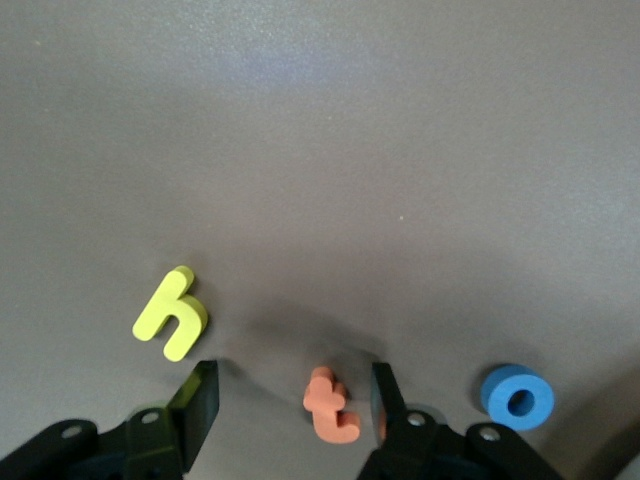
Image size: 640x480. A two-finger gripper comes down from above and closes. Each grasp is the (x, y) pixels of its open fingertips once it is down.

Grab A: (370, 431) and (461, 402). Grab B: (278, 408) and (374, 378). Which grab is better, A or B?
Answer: B

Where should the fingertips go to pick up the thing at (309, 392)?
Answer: [[286, 419], [373, 387]]

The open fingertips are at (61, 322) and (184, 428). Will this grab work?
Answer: No

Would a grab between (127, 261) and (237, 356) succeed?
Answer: Yes

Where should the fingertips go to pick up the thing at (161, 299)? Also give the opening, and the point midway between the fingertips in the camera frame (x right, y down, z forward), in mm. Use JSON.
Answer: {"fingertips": [[133, 278], [229, 343]], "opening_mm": 46, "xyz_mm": [-56, 28, 153]}

